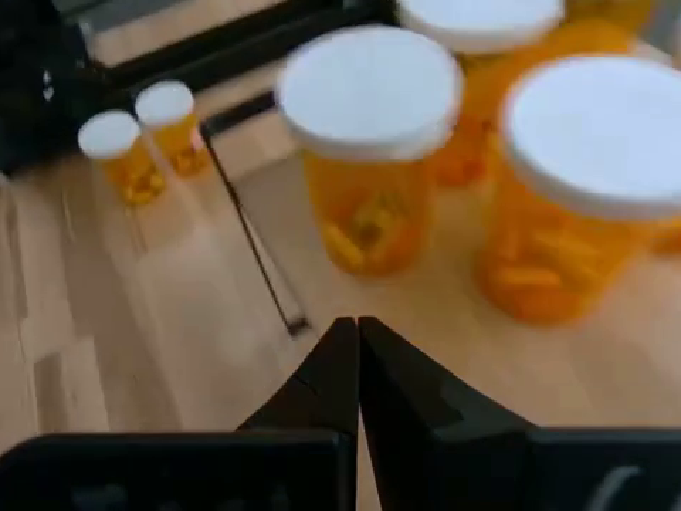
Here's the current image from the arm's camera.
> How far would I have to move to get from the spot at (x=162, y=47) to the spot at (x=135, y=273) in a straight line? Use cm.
27.3 cm.
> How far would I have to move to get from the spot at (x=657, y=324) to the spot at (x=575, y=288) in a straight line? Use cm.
3.3 cm.
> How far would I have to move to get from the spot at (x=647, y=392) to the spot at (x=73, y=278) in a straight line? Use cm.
37.0 cm.
